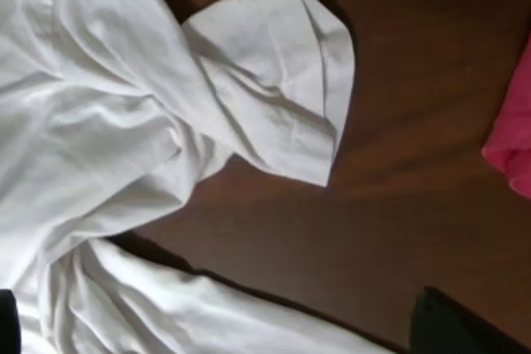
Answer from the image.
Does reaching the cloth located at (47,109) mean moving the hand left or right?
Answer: left
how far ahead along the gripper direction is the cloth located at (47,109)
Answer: around 23.3cm
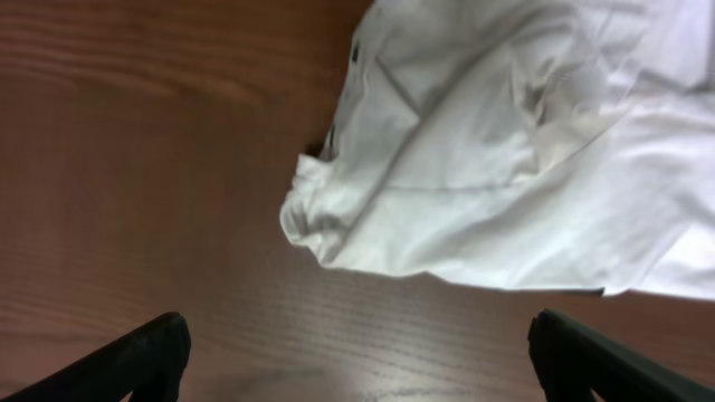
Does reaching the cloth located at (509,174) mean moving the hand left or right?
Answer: right
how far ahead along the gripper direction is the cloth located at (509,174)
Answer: around 14.8cm
